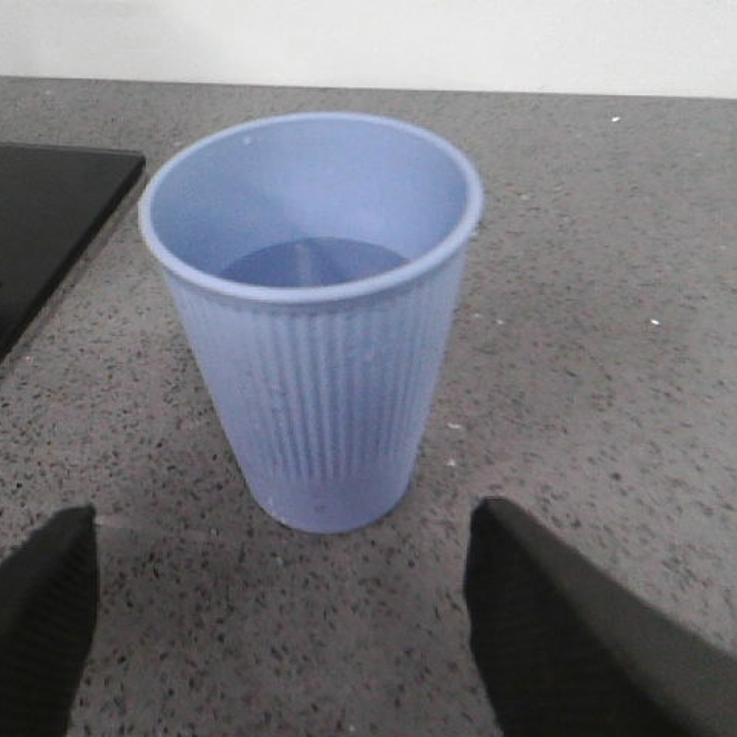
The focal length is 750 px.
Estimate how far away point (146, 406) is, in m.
0.282
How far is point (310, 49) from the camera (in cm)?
45.5
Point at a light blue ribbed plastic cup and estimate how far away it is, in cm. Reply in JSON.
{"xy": [320, 364], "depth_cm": 17.2}
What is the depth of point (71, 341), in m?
0.313
